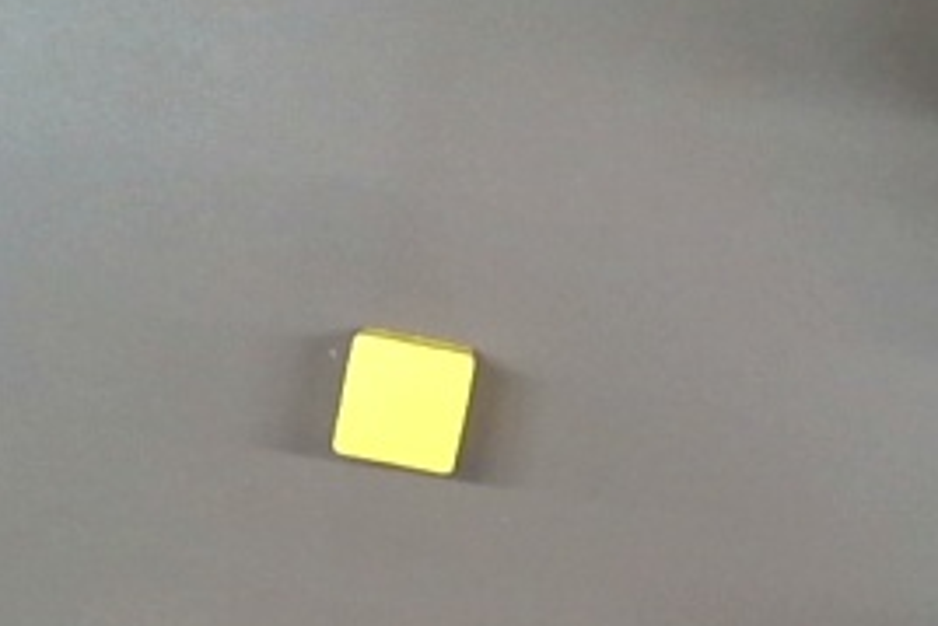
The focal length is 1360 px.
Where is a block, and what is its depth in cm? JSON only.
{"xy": [411, 403], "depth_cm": 55.3}
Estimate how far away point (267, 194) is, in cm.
58.5
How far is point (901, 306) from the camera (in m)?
0.59
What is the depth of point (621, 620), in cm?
61.3
